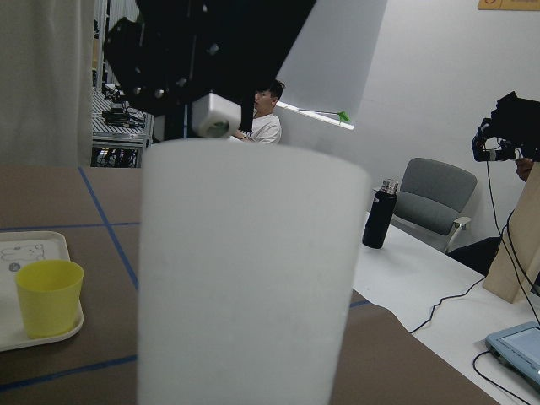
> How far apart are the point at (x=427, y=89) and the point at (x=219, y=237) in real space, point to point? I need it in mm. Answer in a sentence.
I get 2944mm.
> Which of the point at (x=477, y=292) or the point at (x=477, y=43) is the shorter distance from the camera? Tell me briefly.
The point at (x=477, y=292), I think.
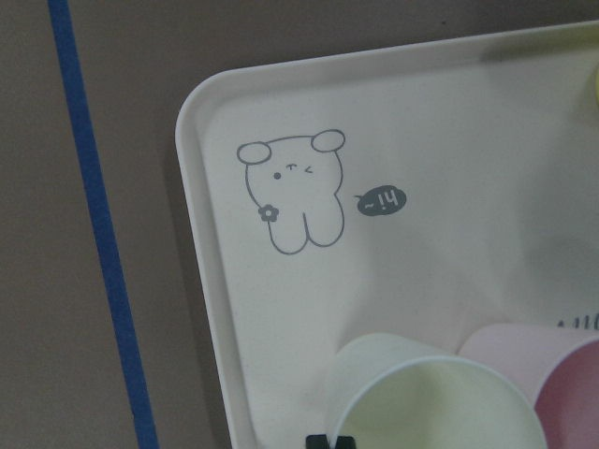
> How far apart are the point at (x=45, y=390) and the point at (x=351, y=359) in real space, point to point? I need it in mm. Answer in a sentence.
I get 158mm.
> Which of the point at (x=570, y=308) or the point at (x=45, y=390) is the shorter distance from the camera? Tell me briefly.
The point at (x=45, y=390), I think.
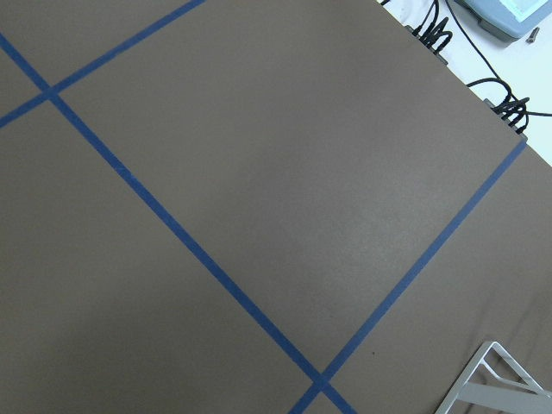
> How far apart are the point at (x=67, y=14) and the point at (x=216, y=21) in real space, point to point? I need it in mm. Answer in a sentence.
I get 163mm.
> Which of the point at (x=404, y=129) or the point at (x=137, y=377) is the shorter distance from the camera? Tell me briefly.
The point at (x=137, y=377), I think.
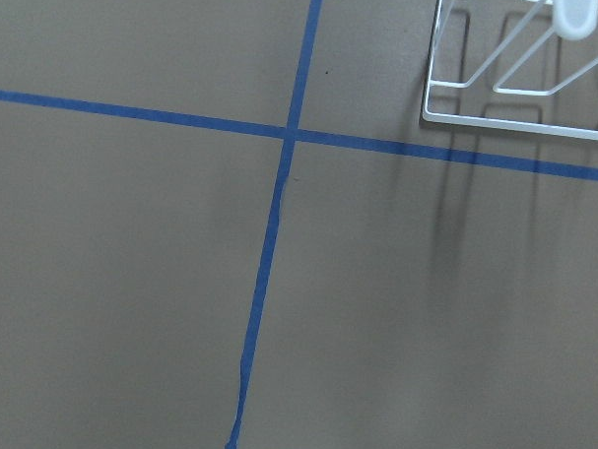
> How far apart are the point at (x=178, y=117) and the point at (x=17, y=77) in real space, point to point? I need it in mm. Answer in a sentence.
I get 165mm.
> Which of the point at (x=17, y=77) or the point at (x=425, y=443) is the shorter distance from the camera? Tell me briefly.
The point at (x=425, y=443), I think.
